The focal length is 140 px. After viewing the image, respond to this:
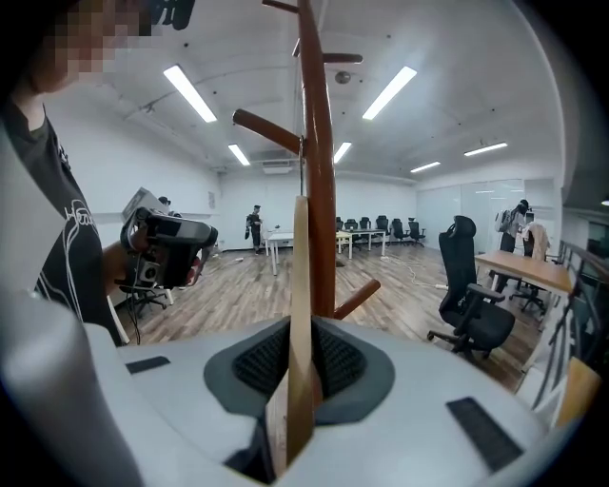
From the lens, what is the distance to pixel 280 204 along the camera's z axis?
4.884 m

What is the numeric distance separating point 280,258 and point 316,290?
3.950m

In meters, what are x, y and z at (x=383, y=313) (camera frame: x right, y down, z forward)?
(0.915, 0.808, 1.452)

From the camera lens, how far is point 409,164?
15.601 ft

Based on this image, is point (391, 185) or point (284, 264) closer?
point (284, 264)

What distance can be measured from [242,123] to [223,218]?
5521 mm

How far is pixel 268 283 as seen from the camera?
2.413 metres

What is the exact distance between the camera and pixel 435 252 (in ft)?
12.464

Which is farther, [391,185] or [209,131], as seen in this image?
[391,185]

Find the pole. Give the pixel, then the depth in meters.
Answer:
[319,191], 0.141 meters

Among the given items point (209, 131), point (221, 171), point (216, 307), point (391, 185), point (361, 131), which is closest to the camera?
point (216, 307)

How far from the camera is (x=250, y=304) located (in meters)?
1.769

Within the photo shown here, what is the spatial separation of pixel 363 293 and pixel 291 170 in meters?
5.240

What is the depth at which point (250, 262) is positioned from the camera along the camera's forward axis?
12.071ft

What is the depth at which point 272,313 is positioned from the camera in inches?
63.28

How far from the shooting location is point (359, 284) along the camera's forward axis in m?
2.229

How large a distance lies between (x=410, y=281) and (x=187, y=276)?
2892 millimetres

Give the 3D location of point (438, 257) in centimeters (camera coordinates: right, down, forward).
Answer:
(388.5, 39.2, 330.3)
